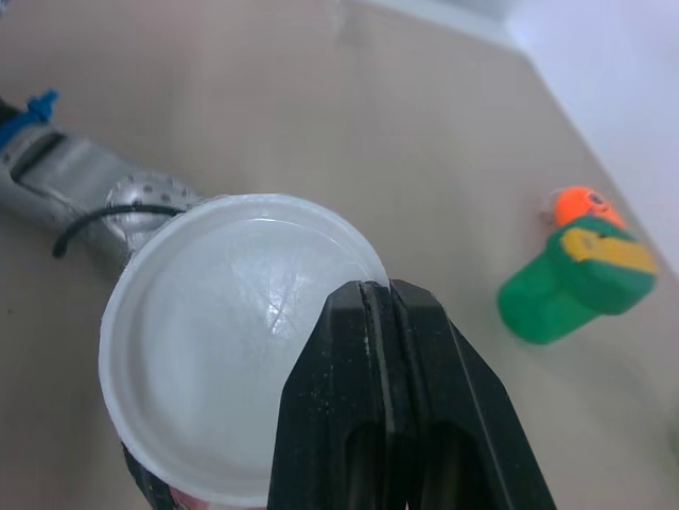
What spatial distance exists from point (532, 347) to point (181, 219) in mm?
359

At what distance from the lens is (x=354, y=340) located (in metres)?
0.067

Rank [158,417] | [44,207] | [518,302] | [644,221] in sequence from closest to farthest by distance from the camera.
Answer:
[158,417], [44,207], [518,302], [644,221]

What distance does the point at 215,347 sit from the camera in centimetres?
10.4

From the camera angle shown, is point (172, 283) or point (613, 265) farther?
point (613, 265)

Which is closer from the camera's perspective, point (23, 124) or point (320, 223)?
point (320, 223)

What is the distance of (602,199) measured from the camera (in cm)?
47.2

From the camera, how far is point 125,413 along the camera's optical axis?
0.315 ft

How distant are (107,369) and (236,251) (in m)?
0.040

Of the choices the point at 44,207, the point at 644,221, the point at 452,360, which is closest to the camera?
the point at 452,360

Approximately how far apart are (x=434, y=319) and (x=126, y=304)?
7.0 cm

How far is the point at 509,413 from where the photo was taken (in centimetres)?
6.0

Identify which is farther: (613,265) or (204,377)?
(613,265)

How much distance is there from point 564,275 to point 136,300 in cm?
30.8

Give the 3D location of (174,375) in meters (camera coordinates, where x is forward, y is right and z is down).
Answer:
(0.101, -0.040, 0.029)

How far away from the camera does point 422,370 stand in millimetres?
63

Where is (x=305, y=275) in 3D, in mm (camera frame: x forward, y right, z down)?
(106, -9, 5)

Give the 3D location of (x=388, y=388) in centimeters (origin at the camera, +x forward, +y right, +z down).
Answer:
(6.2, 0.7, 1.9)

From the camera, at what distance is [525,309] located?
36.3 centimetres

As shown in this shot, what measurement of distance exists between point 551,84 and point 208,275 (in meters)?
0.802

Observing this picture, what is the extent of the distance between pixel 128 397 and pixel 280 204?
2.27 inches

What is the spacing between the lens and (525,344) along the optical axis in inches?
14.82

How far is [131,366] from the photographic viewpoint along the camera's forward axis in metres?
0.098
